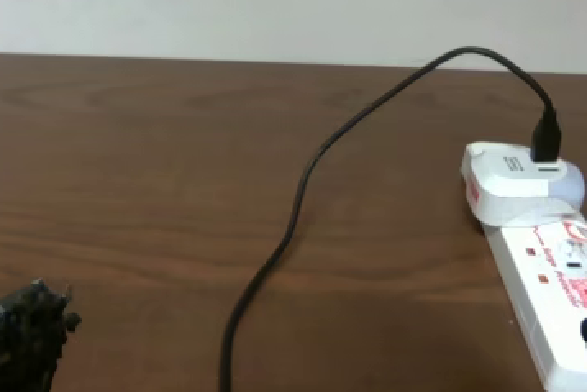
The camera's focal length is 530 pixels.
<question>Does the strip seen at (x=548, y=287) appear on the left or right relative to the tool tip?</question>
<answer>right</answer>
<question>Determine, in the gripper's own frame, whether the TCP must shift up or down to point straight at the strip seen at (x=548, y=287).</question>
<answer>down</answer>
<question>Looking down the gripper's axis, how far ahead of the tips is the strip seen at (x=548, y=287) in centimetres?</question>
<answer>16.1</answer>
